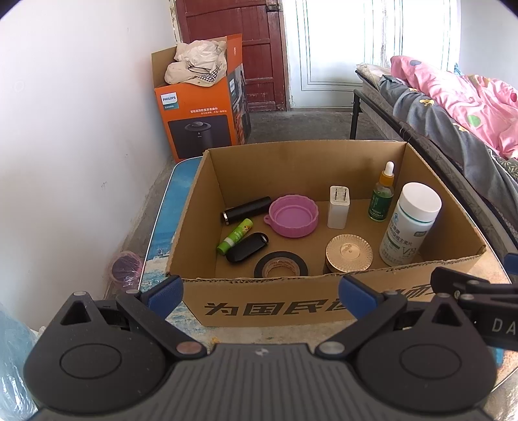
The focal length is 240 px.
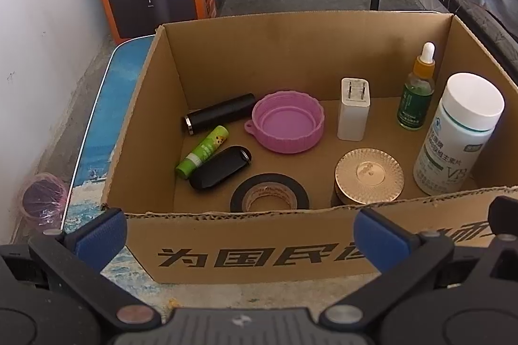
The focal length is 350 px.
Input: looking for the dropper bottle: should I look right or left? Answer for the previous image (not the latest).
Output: Right
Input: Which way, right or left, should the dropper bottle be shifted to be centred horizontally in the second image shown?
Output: Left
